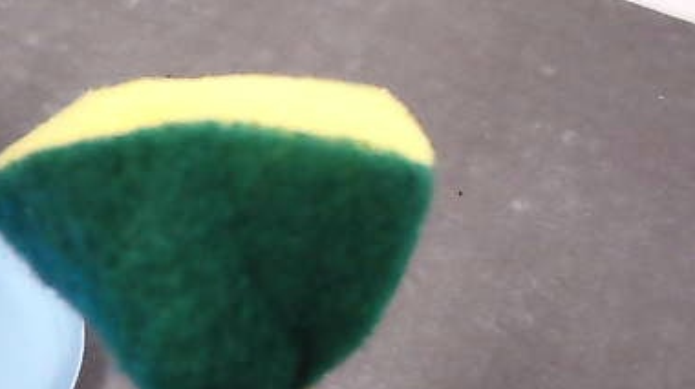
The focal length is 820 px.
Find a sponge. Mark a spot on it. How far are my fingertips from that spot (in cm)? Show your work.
Where the fingertips would meet: pixel (242, 386), depth ≈ 13.4 cm
Sponge: pixel (225, 221), depth ≈ 9.1 cm
Ahead = object depth - fingertip depth = 9.1 - 13.4 = -4.3 cm
Right of the fingertips ≈ -0.2 cm
Down from the fingertips ≈ -2.7 cm
Straight-line distance = √(ahead² + right² + down²) = √((-4.3)² + (-0.2)² + (-2.7)²) = 5.1 cm
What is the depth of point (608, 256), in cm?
54.1
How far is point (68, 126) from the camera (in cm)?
9.5
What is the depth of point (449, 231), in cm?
54.3
